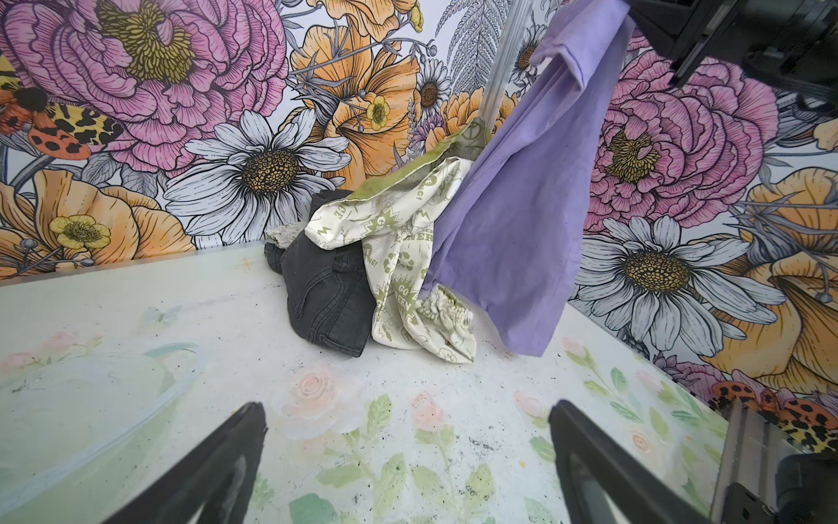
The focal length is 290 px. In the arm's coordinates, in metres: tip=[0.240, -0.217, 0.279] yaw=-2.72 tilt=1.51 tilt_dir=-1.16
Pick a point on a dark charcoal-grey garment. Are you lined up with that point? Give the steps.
Dark charcoal-grey garment: pixel (326, 291)
Going straight down, the gripper lands: below the picture
Offset right in the picture ≈ -0.073 m
Offset up in the picture ≈ 0.275 m
Picture right, in the arm's axes = (cos(yaw), sin(yaw)) = (cos(-2.72), sin(-2.72)) = (-0.912, -0.409)
Picture up, in the arm's axes = (-sin(yaw), cos(yaw)) = (0.409, -0.912)
Move = offset right * picture right + offset up * picture up = -0.073 * (-0.912, -0.409) + 0.275 * (0.409, -0.912) = (0.179, -0.221) m
Target = tip + move = (0.240, -0.217) + (0.179, -0.221) = (0.419, -0.438) m
Distance to move = sqrt(0.179^2 + (-0.221)^2) = 0.284 m
Lined up (within 0.02 m)? 0.284 >= 0.02, so no
